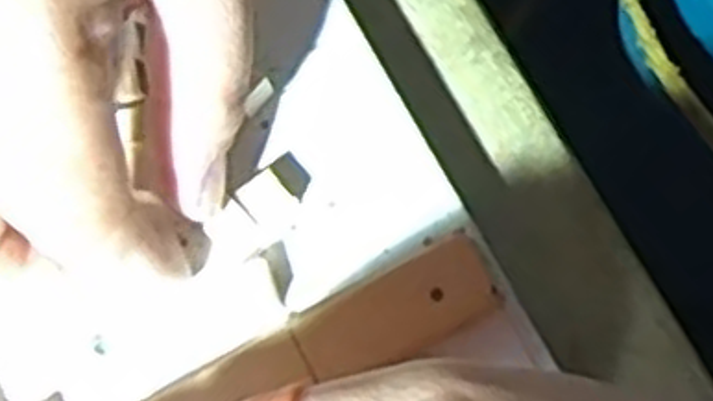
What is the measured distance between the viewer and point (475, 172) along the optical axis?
0.29m

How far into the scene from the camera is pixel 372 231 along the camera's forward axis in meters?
0.27

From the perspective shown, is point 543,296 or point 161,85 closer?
point 161,85

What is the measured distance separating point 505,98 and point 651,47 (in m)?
0.07

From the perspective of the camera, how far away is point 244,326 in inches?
10.47

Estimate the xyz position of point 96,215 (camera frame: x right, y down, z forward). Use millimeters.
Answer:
(-49, 3, 217)

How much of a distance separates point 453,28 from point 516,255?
6.7 centimetres

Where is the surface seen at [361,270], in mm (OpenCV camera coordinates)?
(1, 17, 266)

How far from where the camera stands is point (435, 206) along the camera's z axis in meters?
0.27

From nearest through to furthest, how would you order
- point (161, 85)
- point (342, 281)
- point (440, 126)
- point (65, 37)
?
1. point (65, 37)
2. point (161, 85)
3. point (342, 281)
4. point (440, 126)

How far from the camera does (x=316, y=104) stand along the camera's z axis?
0.920 ft

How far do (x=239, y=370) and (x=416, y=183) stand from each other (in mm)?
62

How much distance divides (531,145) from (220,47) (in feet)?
0.30

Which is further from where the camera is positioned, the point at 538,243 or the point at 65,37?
the point at 538,243

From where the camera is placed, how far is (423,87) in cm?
29.8

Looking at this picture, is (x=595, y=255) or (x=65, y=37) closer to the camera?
(x=65, y=37)

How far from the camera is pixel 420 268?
10.09 inches

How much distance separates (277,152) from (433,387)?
0.346 ft

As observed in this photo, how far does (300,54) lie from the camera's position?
11.23 inches

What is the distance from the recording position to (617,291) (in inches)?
10.73

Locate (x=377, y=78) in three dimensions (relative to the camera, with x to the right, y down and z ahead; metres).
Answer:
(0.005, -0.031, 0.281)

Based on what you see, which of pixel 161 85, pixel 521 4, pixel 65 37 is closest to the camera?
pixel 65 37
